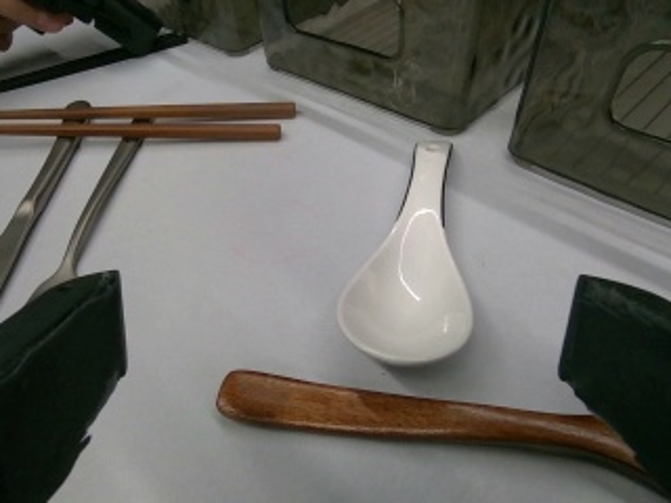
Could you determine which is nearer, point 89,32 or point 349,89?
point 349,89

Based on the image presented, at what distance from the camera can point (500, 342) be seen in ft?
0.51

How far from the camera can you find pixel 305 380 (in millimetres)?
150

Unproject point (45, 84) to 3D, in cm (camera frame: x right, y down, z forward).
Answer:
(-22.0, -12.7, 32.5)

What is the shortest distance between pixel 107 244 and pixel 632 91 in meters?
0.27

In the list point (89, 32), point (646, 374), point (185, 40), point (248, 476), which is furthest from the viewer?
point (89, 32)

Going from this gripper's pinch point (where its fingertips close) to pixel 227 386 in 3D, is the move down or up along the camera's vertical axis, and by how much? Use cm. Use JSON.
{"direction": "down", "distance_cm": 3.7}

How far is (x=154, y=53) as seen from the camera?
1.117 feet

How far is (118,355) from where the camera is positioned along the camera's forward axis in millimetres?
79

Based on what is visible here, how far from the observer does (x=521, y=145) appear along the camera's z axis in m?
0.21

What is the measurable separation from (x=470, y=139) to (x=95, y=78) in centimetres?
27.2

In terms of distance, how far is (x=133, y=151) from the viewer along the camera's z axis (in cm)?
24.8

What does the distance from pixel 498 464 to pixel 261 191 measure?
14.8 cm

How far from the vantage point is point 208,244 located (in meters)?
0.20

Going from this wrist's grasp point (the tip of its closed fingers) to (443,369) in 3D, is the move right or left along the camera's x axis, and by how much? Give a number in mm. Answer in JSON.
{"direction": "right", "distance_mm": 36}

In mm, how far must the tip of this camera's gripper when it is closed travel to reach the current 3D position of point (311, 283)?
65

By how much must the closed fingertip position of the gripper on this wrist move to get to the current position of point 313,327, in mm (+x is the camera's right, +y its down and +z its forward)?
(-7, 21, 51)

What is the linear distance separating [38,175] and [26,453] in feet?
0.76

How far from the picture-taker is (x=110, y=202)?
0.22 metres

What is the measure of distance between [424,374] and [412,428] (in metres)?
0.02

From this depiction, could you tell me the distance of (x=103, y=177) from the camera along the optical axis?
9.18 inches

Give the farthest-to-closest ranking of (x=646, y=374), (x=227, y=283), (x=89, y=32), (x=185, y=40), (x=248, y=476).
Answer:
(x=89, y=32)
(x=185, y=40)
(x=227, y=283)
(x=248, y=476)
(x=646, y=374)

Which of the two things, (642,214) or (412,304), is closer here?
(412,304)

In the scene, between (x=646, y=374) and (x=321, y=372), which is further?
(x=321, y=372)

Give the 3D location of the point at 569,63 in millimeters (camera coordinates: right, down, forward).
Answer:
(85, -68, 173)

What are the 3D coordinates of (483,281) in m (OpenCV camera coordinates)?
(0.054, 0.011, 0.172)

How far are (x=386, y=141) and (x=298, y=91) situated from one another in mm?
77
